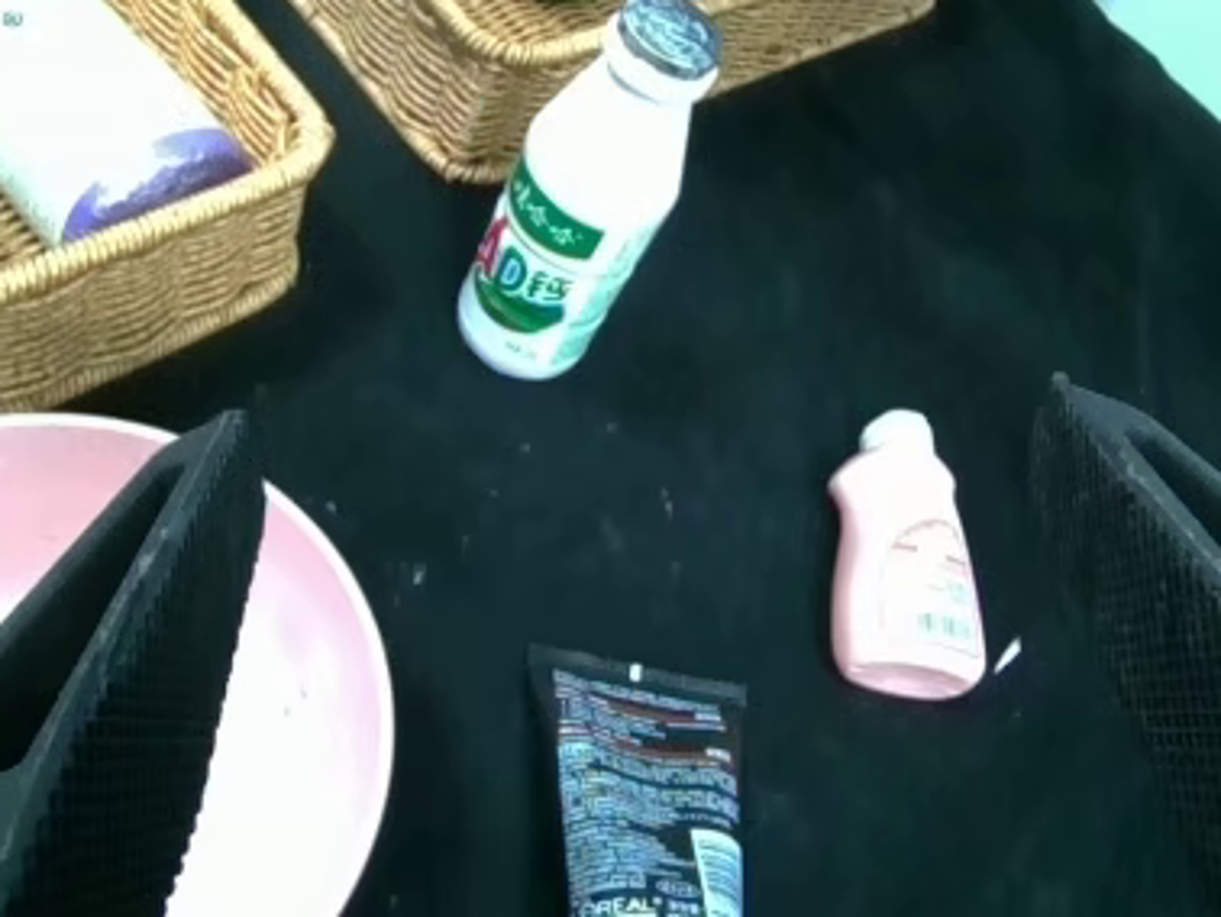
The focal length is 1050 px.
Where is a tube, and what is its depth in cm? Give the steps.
Pixel: (641, 724)
Opposite edges: (563, 839), (738, 839)
Size in the image = 738 - 563 = 175 px
Actual size: about 5.1 cm
Depth = focal length * actual size / size in the image = 1050 * 5.1 / 175 = 30.6 cm
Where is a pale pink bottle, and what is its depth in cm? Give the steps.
Pixel: (909, 618)
Opposite edges: (837, 564), (965, 549)
Size in the image = sqrt((965 - 837)^2 + (564 - 549)^2) = 129 px
Actual size: about 4.8 cm
Depth = focal length * actual size / size in the image = 1050 * 4.8 / 129 = 39.1 cm
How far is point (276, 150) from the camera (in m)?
0.331
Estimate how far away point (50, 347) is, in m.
0.297
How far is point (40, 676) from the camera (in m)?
0.081
